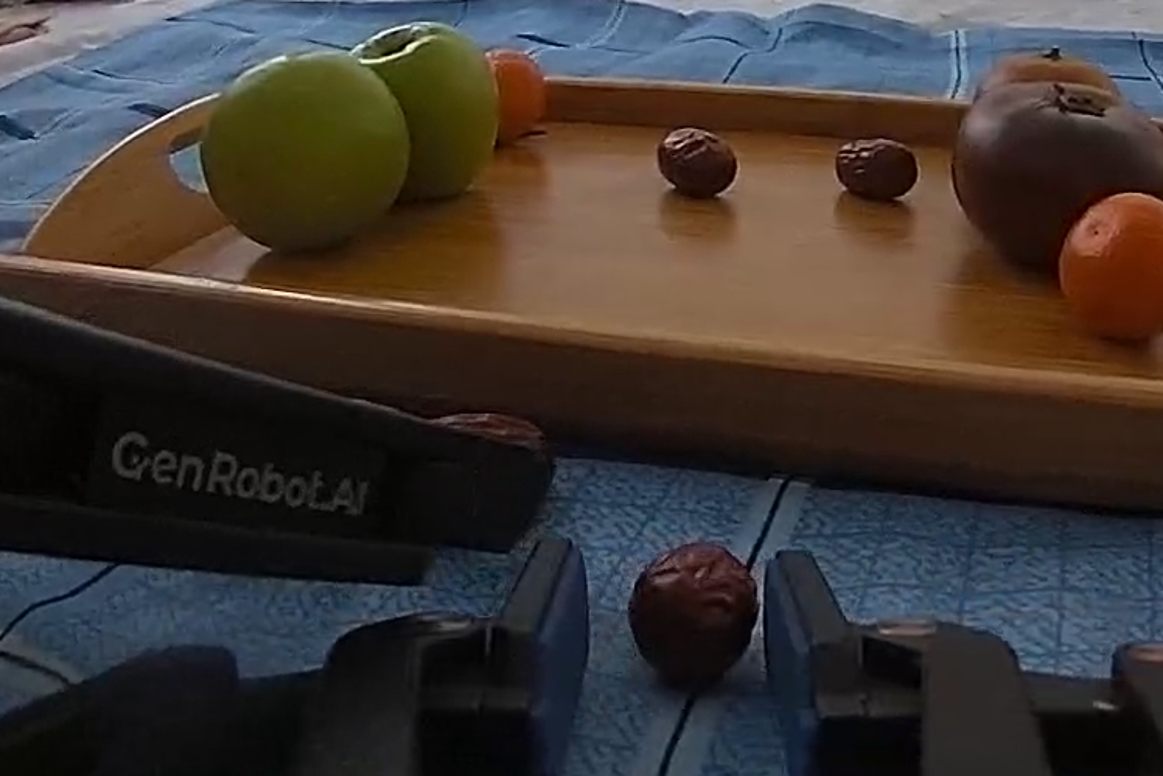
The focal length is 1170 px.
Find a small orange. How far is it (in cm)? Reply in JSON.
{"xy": [1129, 269], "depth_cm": 25.6}
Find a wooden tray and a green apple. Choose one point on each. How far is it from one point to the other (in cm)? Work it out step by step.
Wooden tray: pixel (930, 388), depth ≈ 21.3 cm
Green apple: pixel (308, 136), depth ≈ 31.2 cm
Gap in the image plane ≈ 16.2 cm
Depth gap = 31.2 - 21.3 = 9.9 cm
Distance = √(gap in the image plane² + depth gap²) = √(16.2² + 9.9²) = 19.0 cm
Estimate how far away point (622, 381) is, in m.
0.231
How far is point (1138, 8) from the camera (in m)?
0.931
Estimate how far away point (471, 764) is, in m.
0.091
